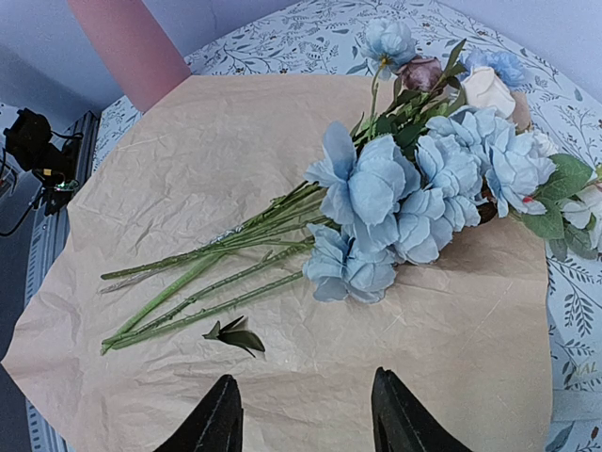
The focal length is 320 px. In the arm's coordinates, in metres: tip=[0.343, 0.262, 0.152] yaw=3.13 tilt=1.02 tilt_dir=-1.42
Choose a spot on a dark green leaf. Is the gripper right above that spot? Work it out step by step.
Dark green leaf: pixel (578, 237)
Spot straight below the gripper: (350, 394)
Gap right in the picture ~ 0.196 m
Gap up in the picture ~ 0.083 m
Picture right, in the arm's axes = (cos(yaw), sin(yaw)) = (cos(3.13), sin(3.13)) = (-1.000, 0.012)
Picture up, in the arm's axes = (-sin(yaw), cos(yaw)) = (-0.012, -1.000)
Move = gap right * picture right + gap up * picture up = 0.196 * (-1.000, 0.012) + 0.083 * (-0.012, -1.000) = (-0.197, -0.081) m
New position = tip + move = (0.343, 0.262) + (-0.197, -0.081) = (0.146, 0.181) m
Distance to move = sqrt((-0.197)**2 + (-0.081)**2) = 0.213 m
Lined up (within 0.02 m)? 0.213 >= 0.02, so no
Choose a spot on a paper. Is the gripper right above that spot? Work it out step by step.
Paper: pixel (227, 143)
Spot straight below the gripper: (350, 394)
Gap right in the picture ~ -0.127 m
Gap up in the picture ~ 0.278 m
Picture right, in the arm's axes = (cos(yaw), sin(yaw)) = (cos(3.13), sin(3.13)) = (-1.000, 0.012)
Picture up, in the arm's axes = (-sin(yaw), cos(yaw)) = (-0.012, -1.000)
Move = gap right * picture right + gap up * picture up = -0.127 * (-1.000, 0.012) + 0.278 * (-0.012, -1.000) = (0.124, -0.280) m
New position = tip + move = (0.343, 0.262) + (0.124, -0.280) = (0.467, -0.018) m
Distance to move = sqrt(0.124**2 + (-0.280)**2) = 0.306 m
Lined up (within 0.02 m)? 0.306 >= 0.02, so no
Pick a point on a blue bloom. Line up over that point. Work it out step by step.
Blue bloom: pixel (389, 46)
Spot straight below the gripper: (350, 394)
Gap right in the picture ~ 0.075 m
Gap up in the picture ~ 0.269 m
Picture right, in the arm's axes = (cos(yaw), sin(yaw)) = (cos(3.13), sin(3.13)) = (-1.000, 0.012)
Picture up, in the arm's axes = (-sin(yaw), cos(yaw)) = (-0.012, -1.000)
Move = gap right * picture right + gap up * picture up = 0.075 * (-1.000, 0.012) + 0.269 * (-0.012, -1.000) = (-0.078, -0.268) m
New position = tip + move = (0.343, 0.262) + (-0.078, -0.268) = (0.265, -0.006) m
Distance to move = sqrt((-0.078)**2 + (-0.268)**2) = 0.279 m
Lined up already (within 0.02 m)? 0.279 >= 0.02, so no
